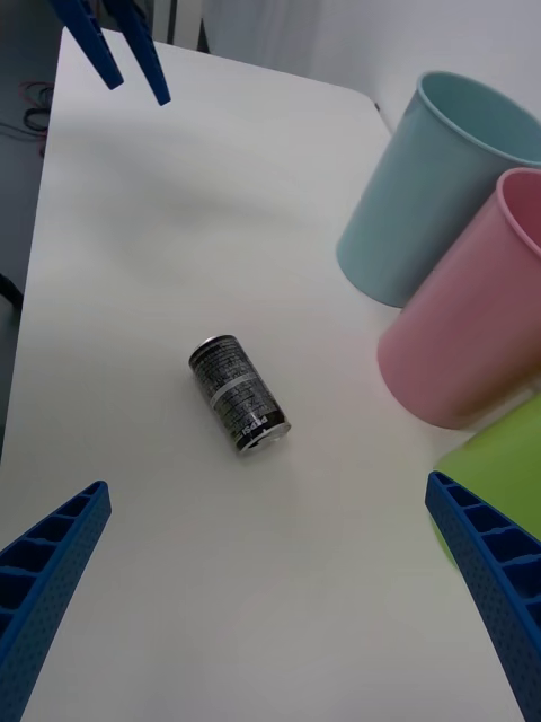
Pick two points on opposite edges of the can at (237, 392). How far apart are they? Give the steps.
Real span: about 5.2 cm
Edge pixels: (210, 409), (261, 378)
Span in pixels = sqrt((261 - 210)^2 + (409 - 378)^2) = 60 px
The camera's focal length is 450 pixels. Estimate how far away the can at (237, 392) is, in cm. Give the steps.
Depth = focal length * real span / span in pixels = 450 * 5.2 / 60 = 39.0 cm
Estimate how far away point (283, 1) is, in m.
1.45
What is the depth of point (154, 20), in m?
2.18
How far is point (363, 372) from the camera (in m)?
0.50
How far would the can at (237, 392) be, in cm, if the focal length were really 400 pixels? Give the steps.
Depth = focal length * real span / span in pixels = 400 * 5.2 / 60 = 34.7 cm
